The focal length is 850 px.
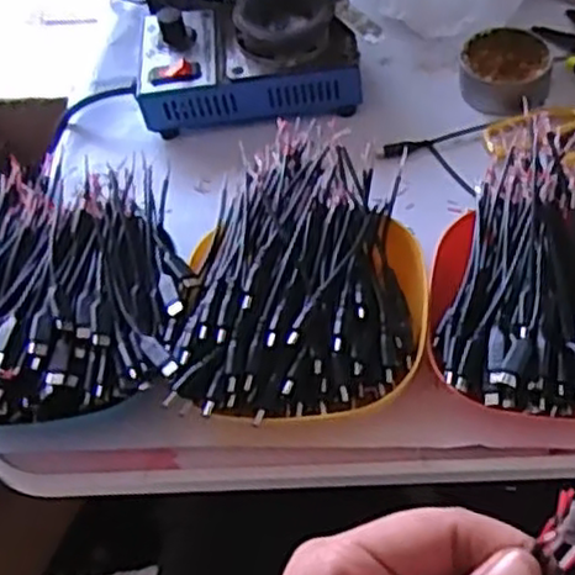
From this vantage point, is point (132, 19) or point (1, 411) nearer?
point (1, 411)

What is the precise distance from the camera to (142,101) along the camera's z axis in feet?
1.917

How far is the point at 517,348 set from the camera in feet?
1.327

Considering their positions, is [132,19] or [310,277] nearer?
[310,277]

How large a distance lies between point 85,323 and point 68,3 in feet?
4.391

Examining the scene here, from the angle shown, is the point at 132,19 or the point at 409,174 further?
the point at 132,19

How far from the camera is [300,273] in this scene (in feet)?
1.479

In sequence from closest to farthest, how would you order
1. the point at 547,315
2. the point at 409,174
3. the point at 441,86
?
the point at 547,315 → the point at 409,174 → the point at 441,86

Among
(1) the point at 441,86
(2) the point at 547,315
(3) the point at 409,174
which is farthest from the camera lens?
(1) the point at 441,86

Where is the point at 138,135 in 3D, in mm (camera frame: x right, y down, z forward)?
(-103, -107, 614)

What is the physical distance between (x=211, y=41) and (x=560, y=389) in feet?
1.159

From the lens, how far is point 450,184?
54.5 cm

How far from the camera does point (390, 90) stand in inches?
24.11

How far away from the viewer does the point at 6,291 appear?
482mm

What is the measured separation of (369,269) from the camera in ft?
1.519

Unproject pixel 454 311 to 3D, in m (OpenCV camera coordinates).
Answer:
(0.088, 0.013, 0.437)

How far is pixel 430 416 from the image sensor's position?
436mm

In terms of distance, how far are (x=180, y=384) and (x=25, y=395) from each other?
0.079 meters

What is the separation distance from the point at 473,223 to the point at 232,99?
0.659 ft

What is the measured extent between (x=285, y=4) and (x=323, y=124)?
4.82 inches

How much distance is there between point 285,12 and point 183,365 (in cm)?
28.1

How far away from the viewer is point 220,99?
581 mm

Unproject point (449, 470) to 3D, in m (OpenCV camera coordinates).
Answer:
(0.083, 0.094, 0.423)
